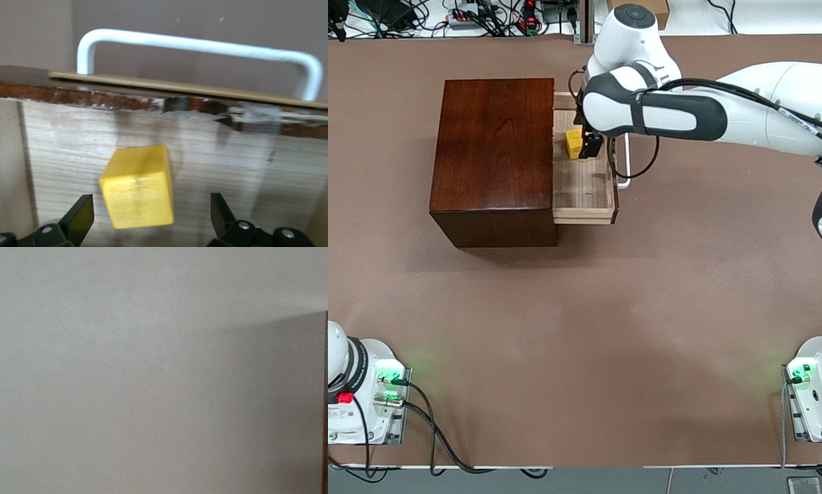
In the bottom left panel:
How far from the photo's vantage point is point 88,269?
2.052ft

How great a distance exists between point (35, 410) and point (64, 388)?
0.055 meters

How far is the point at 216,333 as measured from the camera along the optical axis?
59.7 centimetres

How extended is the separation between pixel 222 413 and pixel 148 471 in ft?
0.453

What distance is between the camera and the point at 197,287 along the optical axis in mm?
599

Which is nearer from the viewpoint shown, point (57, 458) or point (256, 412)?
point (256, 412)

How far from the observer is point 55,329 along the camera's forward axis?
638mm

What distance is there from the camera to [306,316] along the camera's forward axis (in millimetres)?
574

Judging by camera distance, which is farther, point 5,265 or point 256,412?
point 5,265

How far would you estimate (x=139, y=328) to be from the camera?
0.616 m

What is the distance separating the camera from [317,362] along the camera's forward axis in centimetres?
57.3

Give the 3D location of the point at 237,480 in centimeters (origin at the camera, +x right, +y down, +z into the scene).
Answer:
(10.5, 15.7, 59.9)

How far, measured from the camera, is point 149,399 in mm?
617

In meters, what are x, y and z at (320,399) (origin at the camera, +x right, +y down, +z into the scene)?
(0.216, 0.039, 0.573)

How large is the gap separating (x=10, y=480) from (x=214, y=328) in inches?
14.80

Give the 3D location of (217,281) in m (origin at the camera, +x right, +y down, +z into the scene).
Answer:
(0.073, -0.119, 0.594)

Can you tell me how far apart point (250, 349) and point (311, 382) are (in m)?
0.096

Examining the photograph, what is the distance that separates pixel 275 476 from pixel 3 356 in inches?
16.67

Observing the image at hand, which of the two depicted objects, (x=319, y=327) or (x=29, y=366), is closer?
(x=319, y=327)

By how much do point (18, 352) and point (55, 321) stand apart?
0.071m

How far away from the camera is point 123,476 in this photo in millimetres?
629
